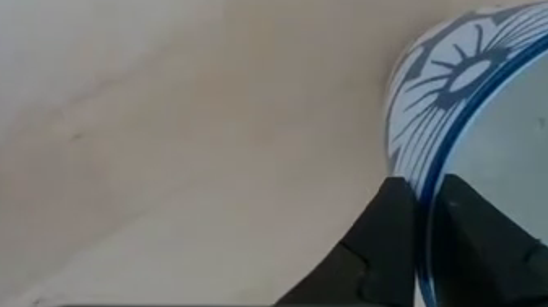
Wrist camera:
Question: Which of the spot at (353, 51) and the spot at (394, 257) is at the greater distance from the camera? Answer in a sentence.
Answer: I think the spot at (353, 51).

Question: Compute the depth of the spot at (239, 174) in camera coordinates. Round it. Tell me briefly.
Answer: 0.21 meters or so.

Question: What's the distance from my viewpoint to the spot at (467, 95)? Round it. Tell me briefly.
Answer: Depth: 0.10 meters.

